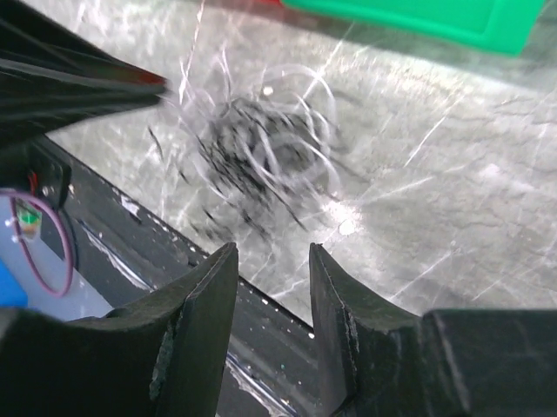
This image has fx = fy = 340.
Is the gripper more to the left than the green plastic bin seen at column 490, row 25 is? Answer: Yes
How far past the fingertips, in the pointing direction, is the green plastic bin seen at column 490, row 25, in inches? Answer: 2.1 in
